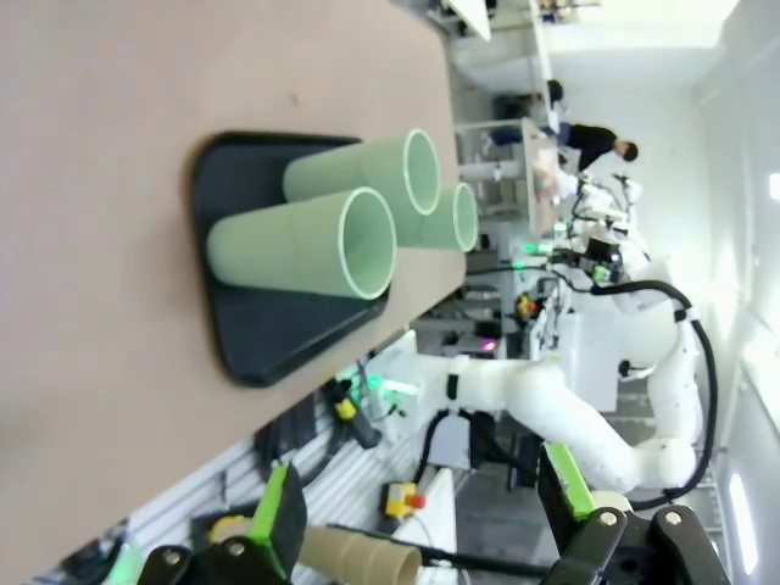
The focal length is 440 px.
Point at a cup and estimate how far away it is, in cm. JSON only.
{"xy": [329, 244], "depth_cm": 31.0}
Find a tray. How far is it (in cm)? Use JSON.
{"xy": [269, 332], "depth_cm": 46.8}
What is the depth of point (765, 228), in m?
2.848
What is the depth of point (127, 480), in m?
0.306
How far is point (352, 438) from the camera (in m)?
0.877
